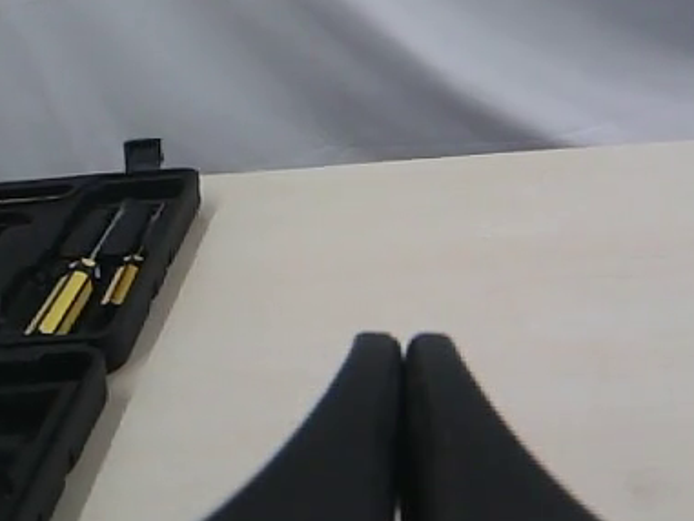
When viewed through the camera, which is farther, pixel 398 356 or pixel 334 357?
pixel 334 357

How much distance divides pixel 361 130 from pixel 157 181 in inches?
21.61

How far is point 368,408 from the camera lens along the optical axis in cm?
9.5

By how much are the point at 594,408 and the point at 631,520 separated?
0.069m

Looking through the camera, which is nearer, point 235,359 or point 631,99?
point 235,359

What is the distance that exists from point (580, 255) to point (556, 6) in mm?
608

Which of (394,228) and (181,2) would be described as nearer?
(394,228)

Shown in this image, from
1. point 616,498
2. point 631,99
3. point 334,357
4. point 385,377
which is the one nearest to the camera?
point 385,377

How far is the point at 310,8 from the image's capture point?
111.5cm

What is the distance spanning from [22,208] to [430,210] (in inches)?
11.51

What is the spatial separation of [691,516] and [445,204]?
0.312m

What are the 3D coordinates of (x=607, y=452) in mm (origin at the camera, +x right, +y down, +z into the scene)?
(116, 85, 407)

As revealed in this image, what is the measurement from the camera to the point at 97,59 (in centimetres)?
117.7

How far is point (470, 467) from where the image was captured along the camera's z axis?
0.276 ft

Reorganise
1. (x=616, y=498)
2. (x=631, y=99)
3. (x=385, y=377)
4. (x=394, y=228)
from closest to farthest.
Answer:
(x=385, y=377)
(x=616, y=498)
(x=394, y=228)
(x=631, y=99)

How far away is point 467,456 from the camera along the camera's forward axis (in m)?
0.086

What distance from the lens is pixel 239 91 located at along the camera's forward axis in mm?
1180

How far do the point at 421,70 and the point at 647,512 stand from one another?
835 mm

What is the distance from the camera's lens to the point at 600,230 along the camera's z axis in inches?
22.83

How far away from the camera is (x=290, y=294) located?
55.8 cm

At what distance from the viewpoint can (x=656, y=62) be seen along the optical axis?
1.080 metres

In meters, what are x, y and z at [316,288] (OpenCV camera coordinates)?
(-0.019, 0.017, 0.561)

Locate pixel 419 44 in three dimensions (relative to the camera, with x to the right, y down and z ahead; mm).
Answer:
(92, -274, 1120)
